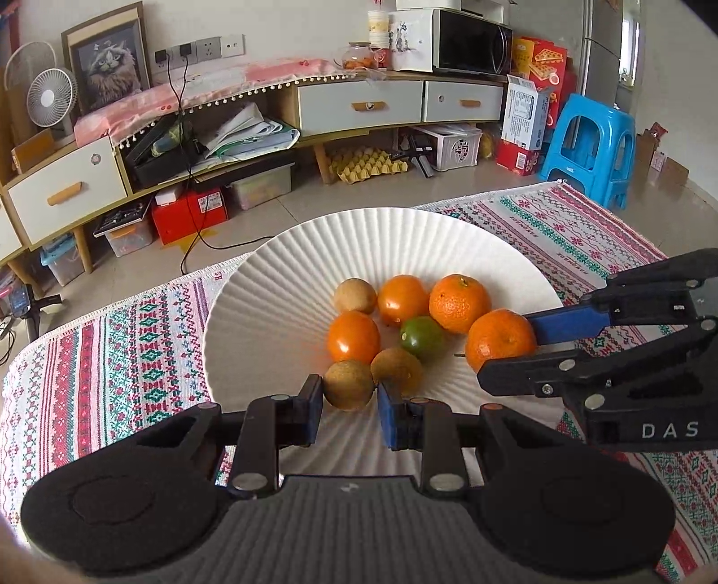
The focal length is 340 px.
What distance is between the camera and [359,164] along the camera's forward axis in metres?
1.182

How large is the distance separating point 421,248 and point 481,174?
1217 mm

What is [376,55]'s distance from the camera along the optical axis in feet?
3.295

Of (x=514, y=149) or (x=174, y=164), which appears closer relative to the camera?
(x=174, y=164)

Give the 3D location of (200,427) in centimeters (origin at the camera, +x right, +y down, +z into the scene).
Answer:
(-4.0, 3.2, 7.9)

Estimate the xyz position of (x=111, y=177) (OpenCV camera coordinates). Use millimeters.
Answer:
(-648, -355, 692)

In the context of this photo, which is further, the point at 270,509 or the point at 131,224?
the point at 131,224

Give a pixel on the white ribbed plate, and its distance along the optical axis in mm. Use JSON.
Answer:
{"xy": [269, 315], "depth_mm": 201}

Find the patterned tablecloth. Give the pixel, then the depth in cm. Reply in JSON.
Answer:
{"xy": [112, 351], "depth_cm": 21.3}

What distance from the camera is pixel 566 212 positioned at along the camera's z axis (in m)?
0.352

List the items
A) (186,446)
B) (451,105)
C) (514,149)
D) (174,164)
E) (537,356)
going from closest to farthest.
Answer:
(186,446) < (537,356) < (174,164) < (451,105) < (514,149)

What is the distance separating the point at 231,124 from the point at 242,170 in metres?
0.150

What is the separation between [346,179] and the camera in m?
1.132

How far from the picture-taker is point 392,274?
0.236 m

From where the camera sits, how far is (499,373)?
13.3 centimetres

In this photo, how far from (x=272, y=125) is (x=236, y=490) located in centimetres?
102.2

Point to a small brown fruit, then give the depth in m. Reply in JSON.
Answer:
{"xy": [349, 385], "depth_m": 0.143}

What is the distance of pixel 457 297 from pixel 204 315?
0.596 feet

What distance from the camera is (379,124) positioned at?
3.321 feet

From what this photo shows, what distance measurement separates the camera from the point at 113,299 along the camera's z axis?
74.8cm
